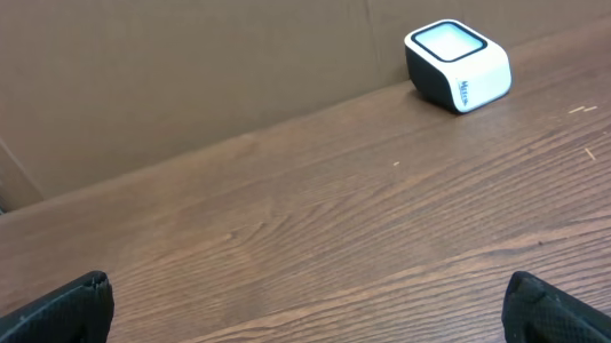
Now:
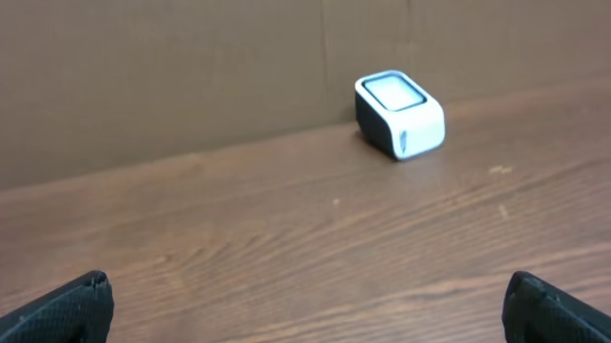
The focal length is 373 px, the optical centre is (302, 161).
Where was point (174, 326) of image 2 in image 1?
[245, 297]
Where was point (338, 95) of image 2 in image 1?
[387, 55]
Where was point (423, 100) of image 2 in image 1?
[483, 44]
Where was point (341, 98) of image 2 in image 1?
[391, 58]
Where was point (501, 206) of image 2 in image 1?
[587, 148]
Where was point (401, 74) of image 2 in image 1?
[454, 22]
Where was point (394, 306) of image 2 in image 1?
[470, 264]
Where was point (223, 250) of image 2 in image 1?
[286, 223]
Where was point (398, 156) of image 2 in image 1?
[460, 109]
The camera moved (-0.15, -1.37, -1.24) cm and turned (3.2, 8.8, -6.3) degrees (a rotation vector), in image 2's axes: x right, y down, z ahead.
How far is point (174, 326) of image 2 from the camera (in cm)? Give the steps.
Same point in image 1: (245, 297)
Lens distortion: small
With the camera's turn undone = (245, 297) rotated by (-3.2, -8.8, 6.3) degrees = (166, 316)
Disparity in y = 316 - 326 = -10 px
Pixels from centre = 316 - 161 = 155 px
Depth = (focal length * move down - pixels from centre * move ahead) / disparity = (373 * (-1.37) - 155 * (-1.24)) / (-10) = (-511.01 - (-192.2)) / (-10) = -318.81 / (-10) = 31.9 cm
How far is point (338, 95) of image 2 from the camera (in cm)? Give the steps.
Same point in image 1: (387, 55)
Lens distortion: small
With the camera's turn undone = (387, 55) rotated by (-3.2, -8.8, 6.3) degrees = (337, 86)
Disparity in y = 86 - 95 = -9 px, too small to triangulate
Estimated depth ≈ 63.8 cm
